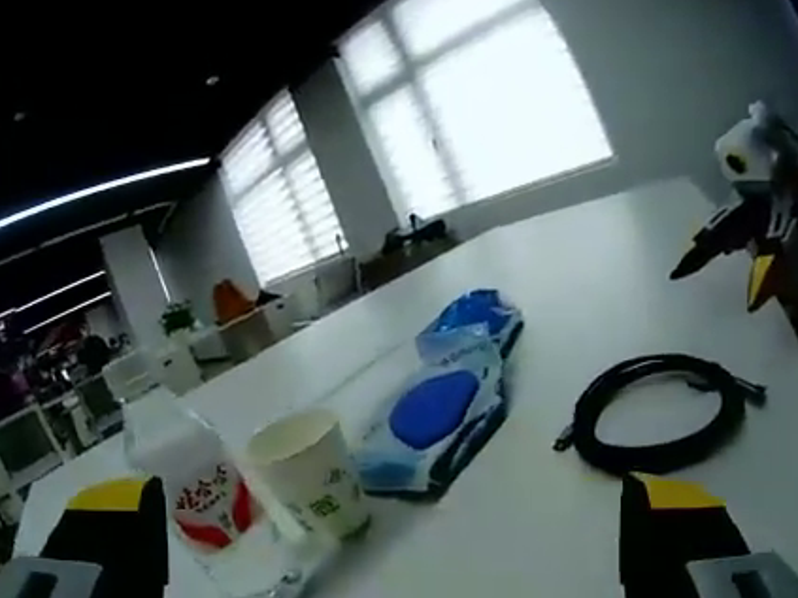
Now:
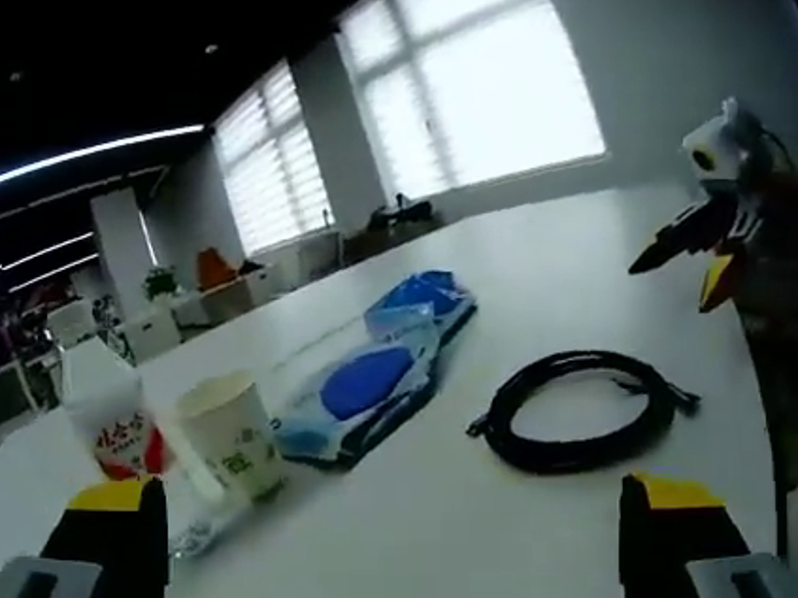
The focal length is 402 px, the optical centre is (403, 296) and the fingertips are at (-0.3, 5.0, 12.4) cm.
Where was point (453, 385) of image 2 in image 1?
[523, 403]
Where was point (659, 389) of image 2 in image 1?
[727, 385]
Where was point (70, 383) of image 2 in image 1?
[136, 435]
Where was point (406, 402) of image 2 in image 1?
[483, 425]
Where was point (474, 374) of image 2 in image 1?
[542, 389]
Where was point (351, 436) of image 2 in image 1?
[438, 465]
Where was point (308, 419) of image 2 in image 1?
[382, 451]
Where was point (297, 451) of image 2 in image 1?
[380, 485]
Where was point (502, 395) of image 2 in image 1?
[582, 406]
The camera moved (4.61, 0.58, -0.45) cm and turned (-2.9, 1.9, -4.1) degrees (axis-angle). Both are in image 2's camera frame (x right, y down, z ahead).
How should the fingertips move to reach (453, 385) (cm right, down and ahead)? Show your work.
In image 1: (523, 403)
Lens distortion: too large to triangulate
Depth by eye ≈ 36.0 cm
Right of the camera ≈ 4.6 cm
Down from the camera ≈ 8.2 cm
Offset = (right, down, depth) − fingertips = (4.6, 8.2, 36.0) − (-0.3, 5.0, 12.4) = (4.9, 3.2, 23.6) cm
Between the fingers? no
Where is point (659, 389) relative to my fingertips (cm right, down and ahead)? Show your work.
In image 1: (727, 385)
Lens distortion: too large to triangulate
Depth by eye ≈ 22.0 cm
Right of the camera ≈ 16.9 cm
Down from the camera ≈ 6.2 cm
Offset = (right, down, depth) − fingertips = (16.9, 6.2, 22.0) − (-0.3, 5.0, 12.4) = (17.2, 1.2, 9.6) cm
Between the fingers? no
